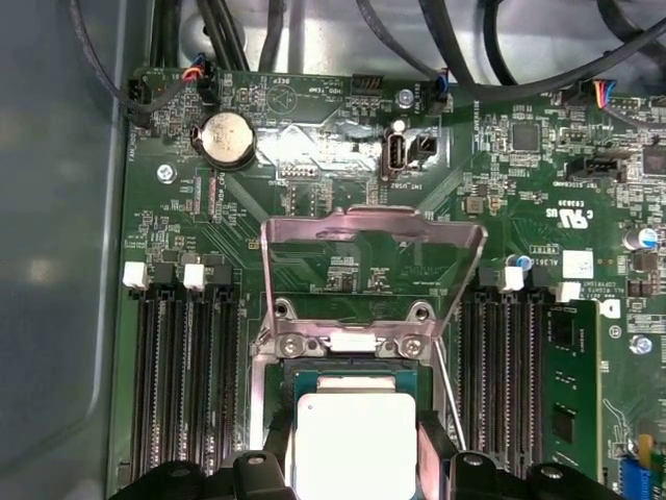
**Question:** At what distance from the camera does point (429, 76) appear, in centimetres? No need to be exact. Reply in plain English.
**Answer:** Point (429, 76) is at a depth of 14 cm.

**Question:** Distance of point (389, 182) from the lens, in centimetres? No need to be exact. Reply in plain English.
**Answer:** From the viewpoint of this photo, point (389, 182) is 17 cm away.

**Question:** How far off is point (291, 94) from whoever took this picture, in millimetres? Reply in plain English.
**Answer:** The distance between the lens and point (291, 94) is 169 mm.

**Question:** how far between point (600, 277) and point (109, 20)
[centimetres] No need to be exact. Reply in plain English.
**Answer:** The straight-line distance between point (600, 277) and point (109, 20) is 22 cm.

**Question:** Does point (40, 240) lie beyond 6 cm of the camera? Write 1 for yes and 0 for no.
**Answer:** 1

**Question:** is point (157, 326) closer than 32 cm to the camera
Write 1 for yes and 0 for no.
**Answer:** 1

